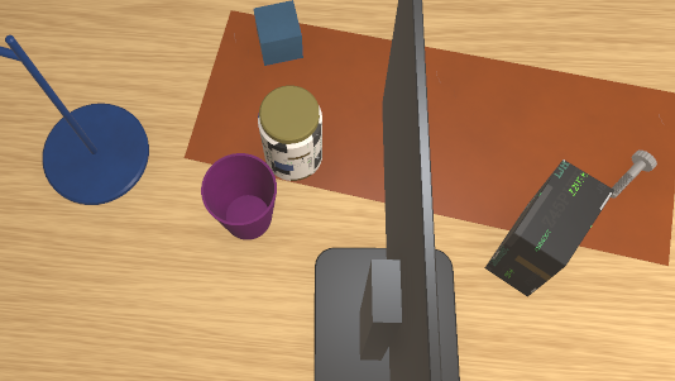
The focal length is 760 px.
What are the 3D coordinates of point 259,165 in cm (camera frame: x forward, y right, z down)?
(90.6, -9.3, -3.0)

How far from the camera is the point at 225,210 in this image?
982 millimetres

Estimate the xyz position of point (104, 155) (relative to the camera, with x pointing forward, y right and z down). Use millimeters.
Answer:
(1000, -312, -47)

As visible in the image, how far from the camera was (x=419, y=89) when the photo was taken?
57.3 cm

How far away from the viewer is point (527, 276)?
904 mm

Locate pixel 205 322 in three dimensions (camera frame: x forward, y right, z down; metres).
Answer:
(0.945, -0.164, 0.163)

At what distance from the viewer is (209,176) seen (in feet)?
2.940

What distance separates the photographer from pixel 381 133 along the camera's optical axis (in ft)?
3.379

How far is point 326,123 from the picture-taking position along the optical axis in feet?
3.392

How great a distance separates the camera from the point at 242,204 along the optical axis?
3.251 ft

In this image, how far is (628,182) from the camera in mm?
993

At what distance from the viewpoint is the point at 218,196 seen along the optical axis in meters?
0.943
